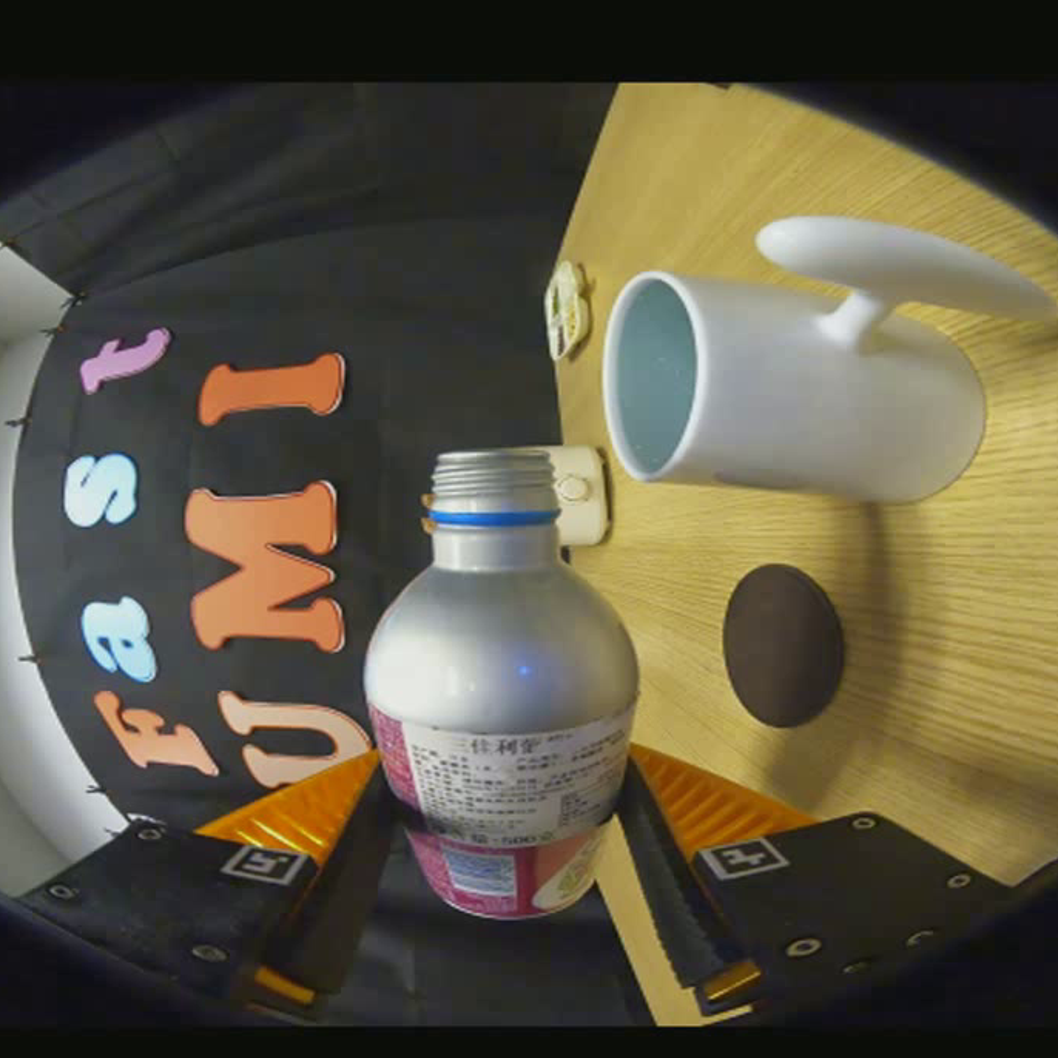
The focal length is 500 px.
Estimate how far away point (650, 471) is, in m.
0.113
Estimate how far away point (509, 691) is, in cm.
9.4
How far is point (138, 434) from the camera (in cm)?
67.9
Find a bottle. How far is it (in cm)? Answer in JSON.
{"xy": [502, 677], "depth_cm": 9.4}
